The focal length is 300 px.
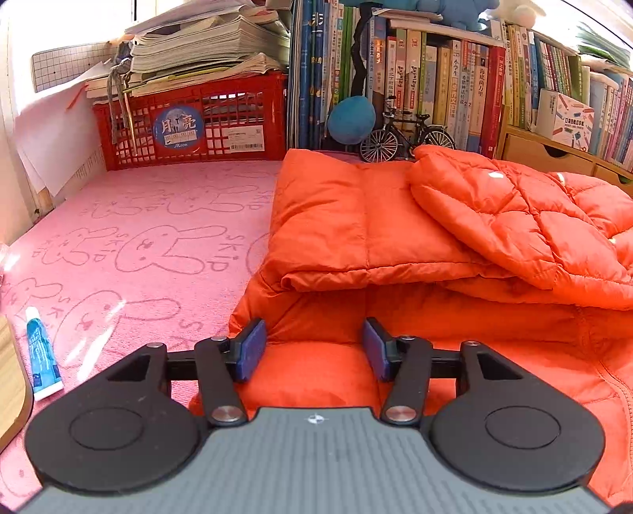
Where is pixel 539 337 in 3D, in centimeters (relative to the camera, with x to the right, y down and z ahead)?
(13.7, 5.0, 13.7)

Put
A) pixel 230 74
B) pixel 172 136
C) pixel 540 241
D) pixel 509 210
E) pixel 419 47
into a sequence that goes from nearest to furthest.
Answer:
pixel 540 241 → pixel 509 210 → pixel 230 74 → pixel 419 47 → pixel 172 136

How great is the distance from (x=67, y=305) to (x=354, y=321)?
0.724ft

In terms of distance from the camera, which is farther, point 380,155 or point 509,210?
point 380,155

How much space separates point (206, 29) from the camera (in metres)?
0.299

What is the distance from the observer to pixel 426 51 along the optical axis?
1.251 feet

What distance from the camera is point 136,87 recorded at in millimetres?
314

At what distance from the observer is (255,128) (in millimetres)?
414

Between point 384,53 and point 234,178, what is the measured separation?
0.304 m

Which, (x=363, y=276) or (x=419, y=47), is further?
(x=419, y=47)

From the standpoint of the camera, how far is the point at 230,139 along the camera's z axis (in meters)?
0.426

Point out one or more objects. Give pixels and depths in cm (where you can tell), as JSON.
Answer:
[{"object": "model bicycle", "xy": [402, 135], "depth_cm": 41.7}, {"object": "blue-and-white tube", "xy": [40, 354]}, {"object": "orange puffer jacket", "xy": [395, 222], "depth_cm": 17.6}, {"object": "red crate", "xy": [197, 122], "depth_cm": 41.5}, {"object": "pink rabbit-print towel", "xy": [139, 236], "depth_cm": 25.5}]

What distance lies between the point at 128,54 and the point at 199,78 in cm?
26.8

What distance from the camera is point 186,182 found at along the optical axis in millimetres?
372

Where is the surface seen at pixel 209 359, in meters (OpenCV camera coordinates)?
(-0.034, 0.033, 0.086)

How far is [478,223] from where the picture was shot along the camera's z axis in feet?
0.500

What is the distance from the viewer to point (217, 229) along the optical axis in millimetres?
264

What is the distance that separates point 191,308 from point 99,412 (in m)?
0.135
